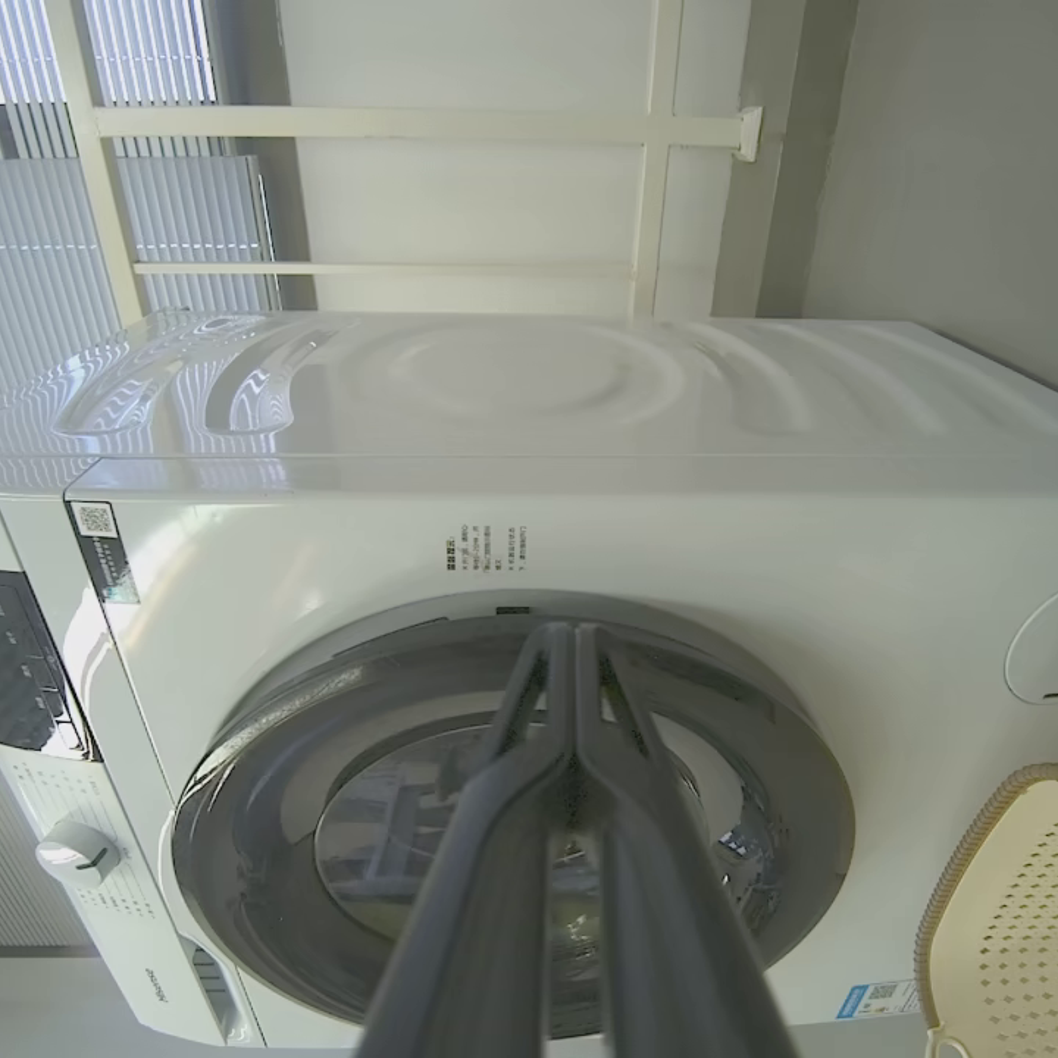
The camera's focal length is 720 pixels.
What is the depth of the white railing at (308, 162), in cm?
97.2
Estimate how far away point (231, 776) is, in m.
0.407
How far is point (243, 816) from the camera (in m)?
0.434
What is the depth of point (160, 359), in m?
0.508
